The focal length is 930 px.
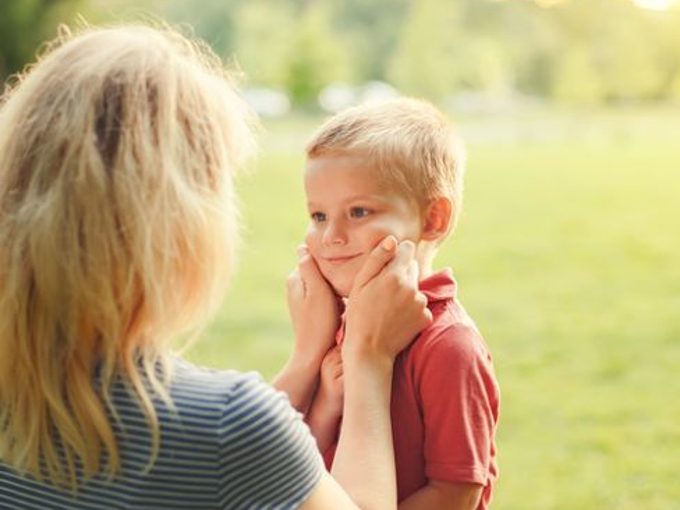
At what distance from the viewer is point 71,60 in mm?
1476

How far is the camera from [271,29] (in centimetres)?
4313

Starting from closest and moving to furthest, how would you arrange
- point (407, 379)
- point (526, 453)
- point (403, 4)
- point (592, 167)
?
point (407, 379)
point (526, 453)
point (592, 167)
point (403, 4)

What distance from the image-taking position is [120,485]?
4.68 ft

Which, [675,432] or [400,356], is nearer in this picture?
[400,356]

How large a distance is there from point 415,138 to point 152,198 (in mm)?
785

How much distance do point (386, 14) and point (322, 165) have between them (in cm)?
5546

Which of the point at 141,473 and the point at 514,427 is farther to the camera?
the point at 514,427

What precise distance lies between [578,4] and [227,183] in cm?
5366

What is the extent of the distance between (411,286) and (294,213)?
1256cm

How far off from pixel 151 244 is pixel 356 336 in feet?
1.71

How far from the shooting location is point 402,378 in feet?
6.10

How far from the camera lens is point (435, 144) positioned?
2068mm

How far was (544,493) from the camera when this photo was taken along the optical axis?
15.5 ft

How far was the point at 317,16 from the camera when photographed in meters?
33.3

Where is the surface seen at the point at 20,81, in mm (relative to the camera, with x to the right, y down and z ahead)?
(-540, -293, 1552)

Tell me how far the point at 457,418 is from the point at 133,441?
65 centimetres

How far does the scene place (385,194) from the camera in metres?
2.01

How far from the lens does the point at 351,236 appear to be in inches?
79.2

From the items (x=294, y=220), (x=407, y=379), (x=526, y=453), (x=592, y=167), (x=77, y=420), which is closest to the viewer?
(x=77, y=420)

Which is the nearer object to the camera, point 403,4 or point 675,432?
point 675,432

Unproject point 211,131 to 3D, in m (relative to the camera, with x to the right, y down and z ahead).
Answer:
(-0.21, -0.20, 1.51)

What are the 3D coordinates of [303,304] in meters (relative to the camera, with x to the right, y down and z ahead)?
(-0.08, 0.11, 2.07)
